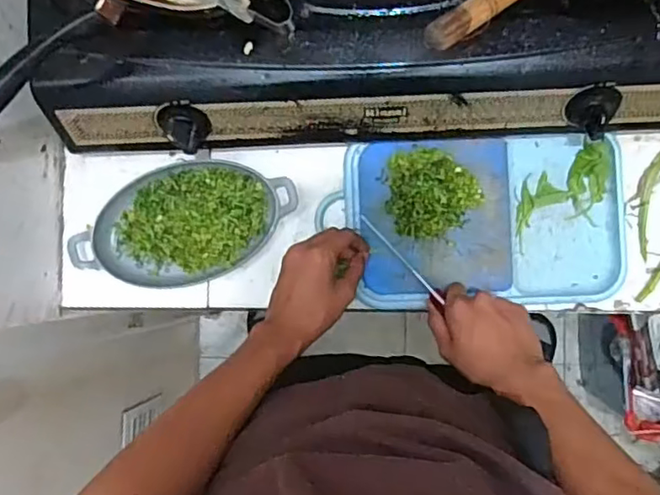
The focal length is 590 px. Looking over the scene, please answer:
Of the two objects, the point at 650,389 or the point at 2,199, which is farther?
the point at 650,389

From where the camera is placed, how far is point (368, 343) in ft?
4.735

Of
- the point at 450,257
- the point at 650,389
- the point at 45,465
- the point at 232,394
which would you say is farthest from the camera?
the point at 650,389

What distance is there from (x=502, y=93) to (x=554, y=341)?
1024 millimetres

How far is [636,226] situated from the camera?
66.2cm

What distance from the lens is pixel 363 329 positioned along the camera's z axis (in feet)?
4.746

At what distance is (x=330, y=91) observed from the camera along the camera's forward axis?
59.1cm

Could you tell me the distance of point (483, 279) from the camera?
2.125ft

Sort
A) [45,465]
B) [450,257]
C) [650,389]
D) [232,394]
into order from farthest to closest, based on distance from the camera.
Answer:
[650,389] > [45,465] > [450,257] > [232,394]

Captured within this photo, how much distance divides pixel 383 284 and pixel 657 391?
75.0cm

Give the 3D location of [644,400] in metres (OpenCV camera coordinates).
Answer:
(0.610, 0.296, 1.120)

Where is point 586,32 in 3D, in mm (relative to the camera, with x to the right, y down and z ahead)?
(245, -206, 555)

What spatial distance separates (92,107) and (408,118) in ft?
1.062

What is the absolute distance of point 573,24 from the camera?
21.83 inches

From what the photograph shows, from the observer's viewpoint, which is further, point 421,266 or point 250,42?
point 421,266

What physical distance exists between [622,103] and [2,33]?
0.625 metres

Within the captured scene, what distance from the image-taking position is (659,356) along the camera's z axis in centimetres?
108.2

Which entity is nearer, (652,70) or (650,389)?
(652,70)

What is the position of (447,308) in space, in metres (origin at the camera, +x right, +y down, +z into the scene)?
(0.120, 0.062, 0.599)

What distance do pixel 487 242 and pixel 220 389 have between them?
1.090ft

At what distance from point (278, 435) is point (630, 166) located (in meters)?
0.496

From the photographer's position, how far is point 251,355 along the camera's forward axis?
0.532m

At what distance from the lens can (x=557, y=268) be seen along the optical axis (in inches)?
26.02
